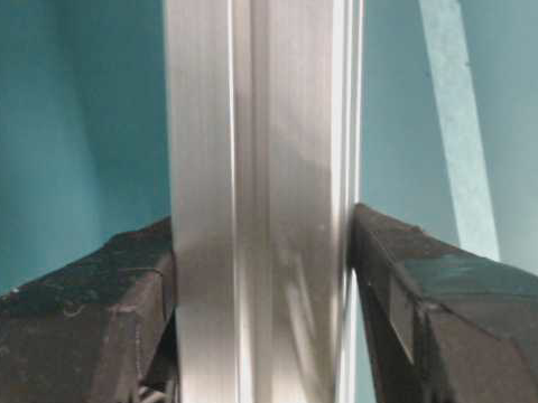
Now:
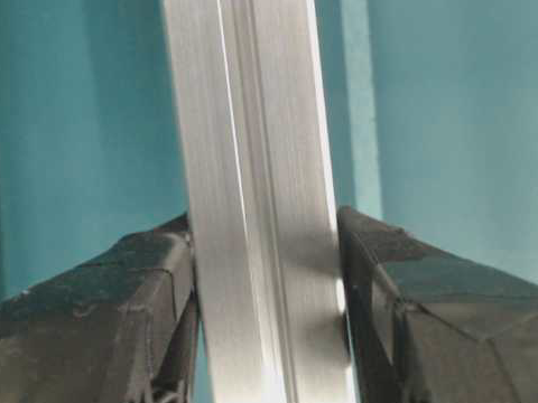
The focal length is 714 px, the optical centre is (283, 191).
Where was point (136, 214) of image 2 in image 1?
[120, 170]
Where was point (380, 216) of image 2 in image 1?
[477, 133]
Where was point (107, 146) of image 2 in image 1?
[65, 76]
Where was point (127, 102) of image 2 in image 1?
[84, 8]
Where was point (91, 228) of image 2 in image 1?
[61, 197]
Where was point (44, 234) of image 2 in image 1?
out of view
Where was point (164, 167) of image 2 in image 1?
[150, 97]
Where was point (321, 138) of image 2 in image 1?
moved
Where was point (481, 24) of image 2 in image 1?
out of view
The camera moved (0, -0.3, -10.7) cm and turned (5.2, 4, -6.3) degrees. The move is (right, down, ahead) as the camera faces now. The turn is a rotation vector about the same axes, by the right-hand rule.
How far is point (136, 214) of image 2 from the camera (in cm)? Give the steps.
Same point in image 1: (120, 170)
Lens distortion: small
With the camera's turn undone = (120, 170) rotated by (-5.2, -4, 6.3) degrees = (66, 214)
Disparity in x = 66 - 136 = -70 px
Pixels from centre = 66 - 283 = -217 px
Depth = (focal length · move right - pixels from centre · move ahead) / disparity = (714 · 0 - (-217) · (-10.7)) / (-70) = (0 - 2321.9) / (-70) = -2321.9 / (-70) = 33.2 cm
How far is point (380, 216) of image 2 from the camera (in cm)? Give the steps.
Same point in image 1: (477, 133)
Lens distortion: small
With the camera's turn undone = (477, 133) rotated by (-5.2, -4, 6.3) degrees = (426, 217)
Disparity in x = 426 - 380 = 46 px
Pixels from centre = 426 - 283 = 143 px
Depth = (focal length · move right - pixels from centre · move ahead) / disparity = (714 · 0 - 143 · (-10.7)) / 46 = (0 - (-1530.1)) / 46 = 1530.1 / 46 = 33.3 cm
